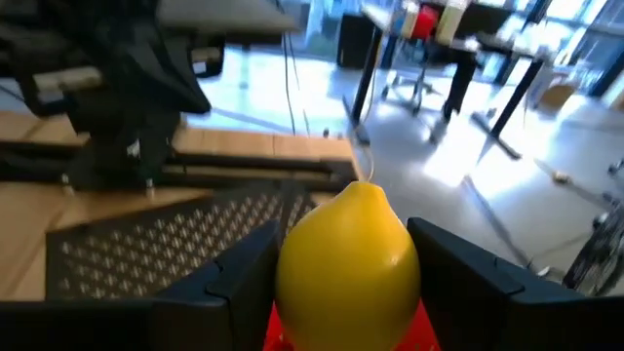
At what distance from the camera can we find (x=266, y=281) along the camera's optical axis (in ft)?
0.28

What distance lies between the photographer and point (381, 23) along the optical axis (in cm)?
201.2

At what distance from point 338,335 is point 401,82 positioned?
3.49m

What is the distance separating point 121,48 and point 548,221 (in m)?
2.44

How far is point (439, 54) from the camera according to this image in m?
2.59

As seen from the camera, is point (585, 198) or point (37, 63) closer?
point (37, 63)

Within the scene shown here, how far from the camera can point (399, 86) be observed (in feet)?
10.92

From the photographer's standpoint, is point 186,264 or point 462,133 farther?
point 462,133

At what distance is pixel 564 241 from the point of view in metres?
1.89

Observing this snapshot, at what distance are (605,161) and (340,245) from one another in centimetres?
385.6

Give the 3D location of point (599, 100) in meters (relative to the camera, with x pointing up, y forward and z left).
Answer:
(1.054, 4.415, -3.963)

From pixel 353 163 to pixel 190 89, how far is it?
0.38 meters

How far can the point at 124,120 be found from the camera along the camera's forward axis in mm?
410

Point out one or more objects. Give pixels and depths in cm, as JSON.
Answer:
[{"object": "yellow lemon", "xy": [348, 263], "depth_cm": 7.9}]

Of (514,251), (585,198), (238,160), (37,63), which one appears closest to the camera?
(37,63)

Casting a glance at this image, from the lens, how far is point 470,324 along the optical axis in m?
0.07

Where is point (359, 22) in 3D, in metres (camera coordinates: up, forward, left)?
(1.528, 3.147, -0.409)

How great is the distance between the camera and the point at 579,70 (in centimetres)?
400.4
